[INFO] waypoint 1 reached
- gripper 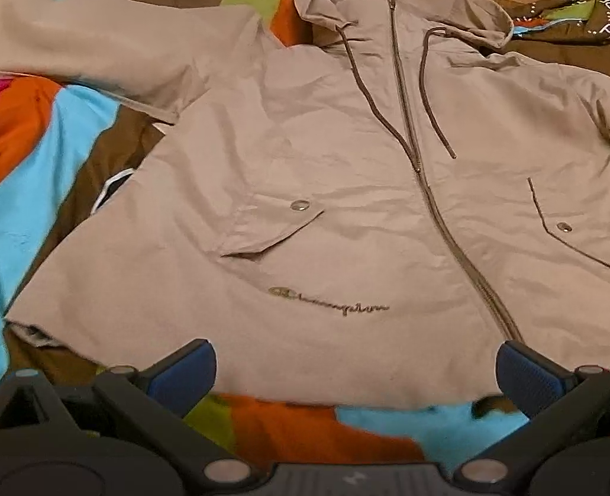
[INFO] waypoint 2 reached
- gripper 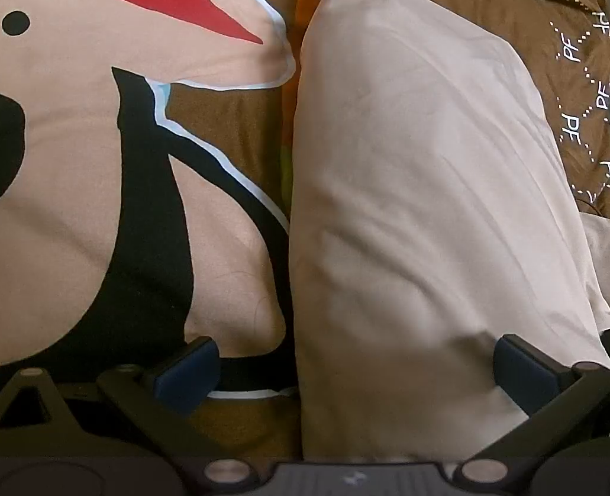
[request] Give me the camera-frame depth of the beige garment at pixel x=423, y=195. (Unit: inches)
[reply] 6.1
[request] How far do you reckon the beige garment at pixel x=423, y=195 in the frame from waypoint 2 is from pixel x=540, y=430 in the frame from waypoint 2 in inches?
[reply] 4.0
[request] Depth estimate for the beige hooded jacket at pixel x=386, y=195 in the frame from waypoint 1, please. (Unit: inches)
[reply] 13.7
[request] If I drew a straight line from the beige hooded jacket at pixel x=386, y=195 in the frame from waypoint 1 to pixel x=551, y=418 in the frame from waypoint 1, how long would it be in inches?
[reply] 11.5
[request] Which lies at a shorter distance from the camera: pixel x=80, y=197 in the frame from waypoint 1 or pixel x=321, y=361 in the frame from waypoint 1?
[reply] pixel x=321, y=361 in the frame from waypoint 1
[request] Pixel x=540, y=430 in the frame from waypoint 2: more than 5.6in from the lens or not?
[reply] nope
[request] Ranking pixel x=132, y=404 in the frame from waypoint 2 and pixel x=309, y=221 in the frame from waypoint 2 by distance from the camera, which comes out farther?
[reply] pixel x=309, y=221 in the frame from waypoint 2
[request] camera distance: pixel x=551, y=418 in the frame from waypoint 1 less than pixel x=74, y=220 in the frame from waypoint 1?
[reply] yep
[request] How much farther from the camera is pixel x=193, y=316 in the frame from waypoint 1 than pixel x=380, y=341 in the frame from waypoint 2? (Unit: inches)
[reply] 3.5
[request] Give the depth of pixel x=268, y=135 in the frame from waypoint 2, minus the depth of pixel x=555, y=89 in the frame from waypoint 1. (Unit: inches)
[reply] -8.8
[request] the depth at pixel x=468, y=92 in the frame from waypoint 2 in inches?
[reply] 7.6
